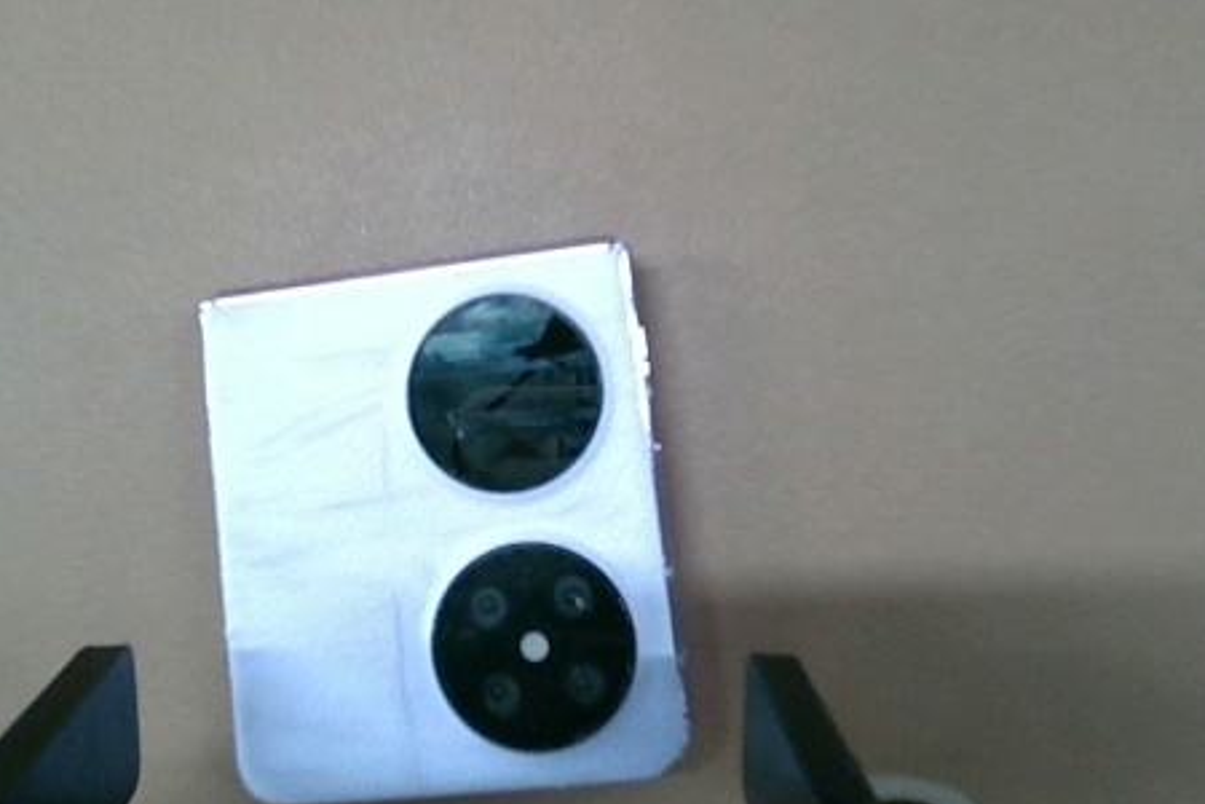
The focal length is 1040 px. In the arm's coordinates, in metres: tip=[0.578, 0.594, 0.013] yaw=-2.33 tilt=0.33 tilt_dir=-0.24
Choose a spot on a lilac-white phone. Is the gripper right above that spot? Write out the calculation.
Lilac-white phone: pixel (440, 558)
Spot straight below the gripper: (450, 678)
Offset right in the picture ≈ -0.001 m
Offset up in the picture ≈ 0.020 m
Picture right, in the arm's axes = (cos(yaw), sin(yaw)) = (cos(-2.33), sin(-2.33)) = (-0.688, -0.725)
Picture up, in the arm's axes = (-sin(yaw), cos(yaw)) = (0.725, -0.688)
Move = offset right · picture right + offset up · picture up = -0.001 · (-0.688, -0.725) + 0.020 · (0.725, -0.688) = (0.015, -0.013) m
New position = tip + move = (0.578, 0.594) + (0.015, -0.013) = (0.593, 0.581) m
Distance to move = √(0.015² + (-0.013)²) = 0.01985 m
Lined up (within 0.02 m)? 0.01985 < 0.02, so yes
